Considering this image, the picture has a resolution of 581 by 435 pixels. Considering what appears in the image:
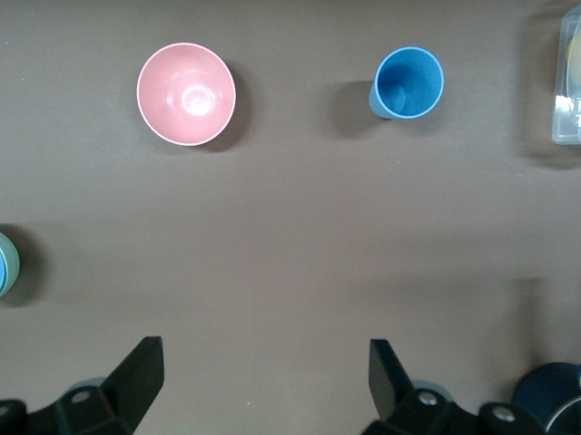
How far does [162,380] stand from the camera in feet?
0.491

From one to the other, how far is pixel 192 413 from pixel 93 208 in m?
0.388

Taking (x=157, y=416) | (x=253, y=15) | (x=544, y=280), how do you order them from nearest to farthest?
1. (x=253, y=15)
2. (x=544, y=280)
3. (x=157, y=416)

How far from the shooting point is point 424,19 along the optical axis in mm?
508

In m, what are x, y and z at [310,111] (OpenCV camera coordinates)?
(0.026, -0.163, 0.530)

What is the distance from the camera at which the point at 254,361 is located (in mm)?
591

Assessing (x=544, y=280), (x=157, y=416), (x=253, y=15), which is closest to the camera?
(x=253, y=15)

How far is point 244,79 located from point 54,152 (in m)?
0.321

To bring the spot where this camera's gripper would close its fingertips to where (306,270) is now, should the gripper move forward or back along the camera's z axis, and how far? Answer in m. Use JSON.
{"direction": "forward", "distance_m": 0.402}

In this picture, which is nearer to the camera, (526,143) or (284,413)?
(526,143)

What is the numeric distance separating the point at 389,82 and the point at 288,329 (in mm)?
418

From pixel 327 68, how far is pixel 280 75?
0.233 feet

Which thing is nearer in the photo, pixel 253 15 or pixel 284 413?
pixel 253 15

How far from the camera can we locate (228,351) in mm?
589

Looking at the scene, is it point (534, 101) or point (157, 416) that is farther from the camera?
point (157, 416)

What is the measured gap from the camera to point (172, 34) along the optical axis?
517mm

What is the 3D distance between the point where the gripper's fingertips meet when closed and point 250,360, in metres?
0.467

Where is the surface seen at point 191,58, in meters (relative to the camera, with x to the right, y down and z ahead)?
(-0.144, -0.228, 0.494)

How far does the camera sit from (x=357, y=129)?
53.3 centimetres

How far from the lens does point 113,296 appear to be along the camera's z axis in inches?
22.78

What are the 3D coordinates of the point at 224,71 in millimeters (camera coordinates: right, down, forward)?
(-94, -204, 481)

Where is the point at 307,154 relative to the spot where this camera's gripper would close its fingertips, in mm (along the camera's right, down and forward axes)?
(33, -159, 376)

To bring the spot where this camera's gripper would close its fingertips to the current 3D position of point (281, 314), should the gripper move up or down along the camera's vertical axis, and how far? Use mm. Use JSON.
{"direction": "down", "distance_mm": 97}

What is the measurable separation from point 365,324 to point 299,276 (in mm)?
137

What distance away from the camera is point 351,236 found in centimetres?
55.7

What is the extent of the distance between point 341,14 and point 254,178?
0.273m

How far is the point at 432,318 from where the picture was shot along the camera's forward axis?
1.884 feet
